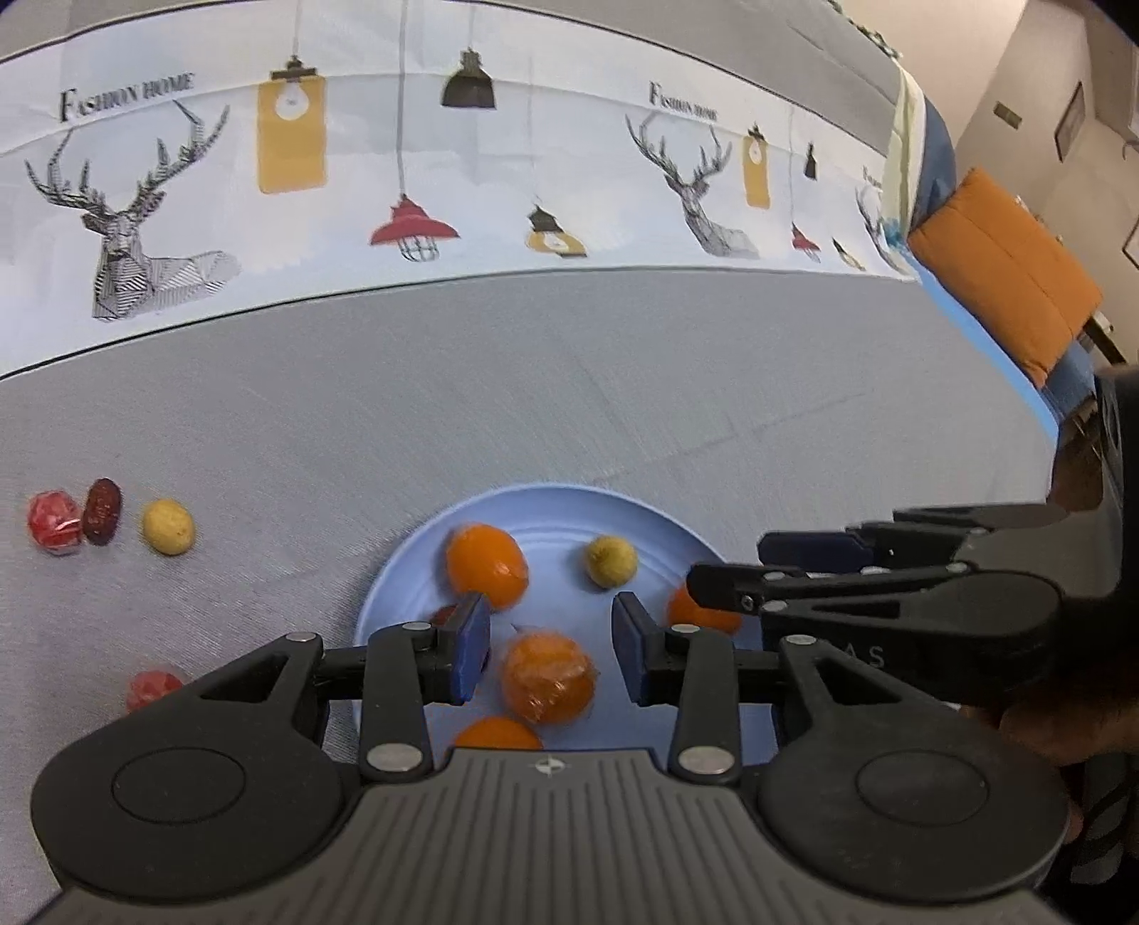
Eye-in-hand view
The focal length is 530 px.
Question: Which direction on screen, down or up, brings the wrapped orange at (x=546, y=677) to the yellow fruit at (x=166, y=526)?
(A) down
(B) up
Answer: B

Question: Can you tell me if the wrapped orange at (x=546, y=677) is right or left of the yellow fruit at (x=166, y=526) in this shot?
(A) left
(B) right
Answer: B

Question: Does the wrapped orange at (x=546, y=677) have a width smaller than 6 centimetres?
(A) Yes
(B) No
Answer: A

